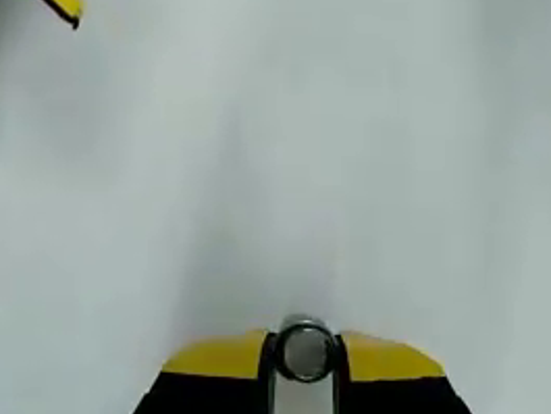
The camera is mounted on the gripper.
distance from camera to the spot at pixel 127,146? No need to be exact. Answer in a sentence.
The camera sees the spot at pixel 127,146 at a depth of 0.17 m.
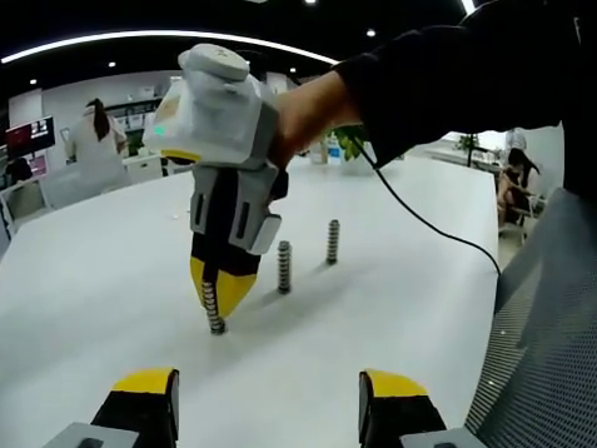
distance from camera to the spring @ 213,307? No need to be exact. Answer in a sentence.
The camera sees the spring @ 213,307 at a depth of 0.22 m.
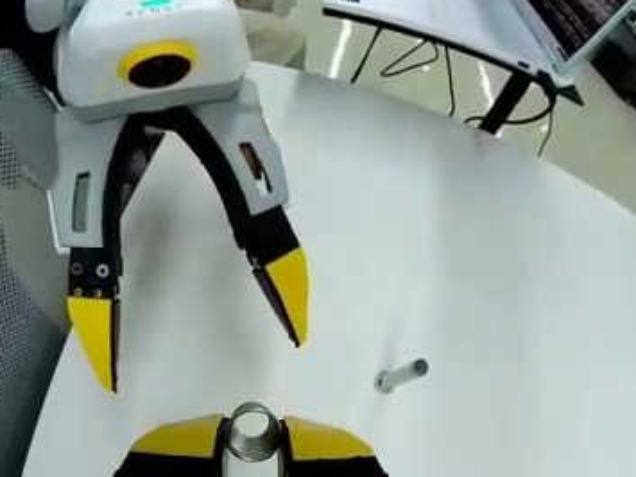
distance from camera to the spot at pixel 42,307? No need to be exact. Answer in a sentence.
The camera sees the spot at pixel 42,307 at a depth of 0.23 m.
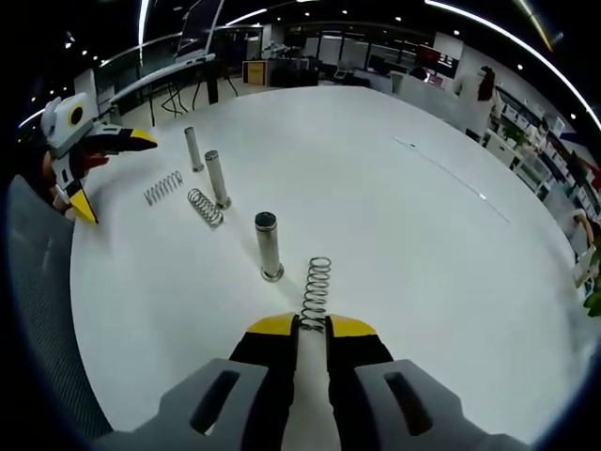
distance from camera to the gripped spring @ 317,287? No need to be exact. Answer in a sentence.
The camera sees the gripped spring @ 317,287 at a depth of 0.14 m.
